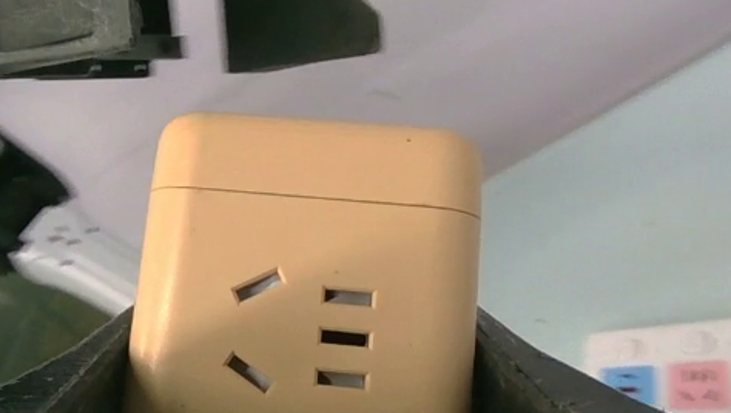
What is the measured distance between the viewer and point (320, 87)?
2.445 ft

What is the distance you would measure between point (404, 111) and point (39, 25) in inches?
24.47

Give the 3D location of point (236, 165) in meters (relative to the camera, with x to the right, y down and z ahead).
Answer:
(-0.022, -0.007, 0.110)

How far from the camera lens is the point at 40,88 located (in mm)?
712

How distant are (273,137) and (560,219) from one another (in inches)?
22.42

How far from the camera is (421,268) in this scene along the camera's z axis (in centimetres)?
10.5

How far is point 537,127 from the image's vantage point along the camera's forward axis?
2.619ft

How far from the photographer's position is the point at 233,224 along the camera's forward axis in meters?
0.107

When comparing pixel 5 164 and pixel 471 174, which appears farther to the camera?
pixel 5 164

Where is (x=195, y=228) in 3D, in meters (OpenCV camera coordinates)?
(-0.028, 0.004, 0.108)

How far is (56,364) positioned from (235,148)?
44 mm

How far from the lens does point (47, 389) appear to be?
8.5 centimetres

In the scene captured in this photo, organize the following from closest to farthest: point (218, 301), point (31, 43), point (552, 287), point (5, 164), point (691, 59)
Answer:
point (218, 301) < point (31, 43) < point (5, 164) < point (552, 287) < point (691, 59)

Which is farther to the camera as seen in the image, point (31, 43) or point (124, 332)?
point (31, 43)

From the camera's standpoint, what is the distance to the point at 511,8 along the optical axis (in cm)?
71.4

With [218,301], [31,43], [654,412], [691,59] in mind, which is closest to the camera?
[654,412]

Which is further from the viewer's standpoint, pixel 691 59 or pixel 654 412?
pixel 691 59

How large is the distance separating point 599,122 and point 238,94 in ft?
1.270

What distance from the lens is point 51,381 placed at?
0.289 ft

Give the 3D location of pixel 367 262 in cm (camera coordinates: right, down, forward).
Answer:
(0.0, 0.9, 10.5)

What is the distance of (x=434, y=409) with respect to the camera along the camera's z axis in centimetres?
10.0

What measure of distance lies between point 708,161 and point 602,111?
15.8 centimetres

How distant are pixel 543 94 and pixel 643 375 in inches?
15.83
